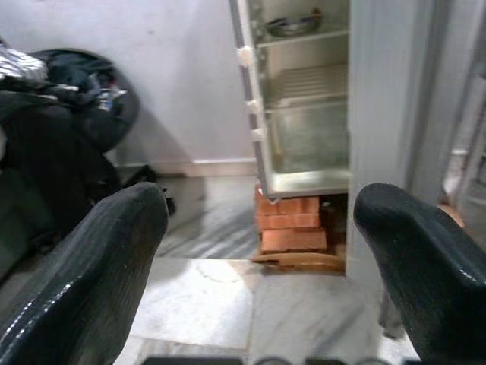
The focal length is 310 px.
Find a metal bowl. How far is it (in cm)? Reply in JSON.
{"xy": [292, 23], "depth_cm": 81.1}
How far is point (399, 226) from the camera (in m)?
0.079
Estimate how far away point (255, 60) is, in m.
0.771
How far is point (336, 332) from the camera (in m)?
0.807
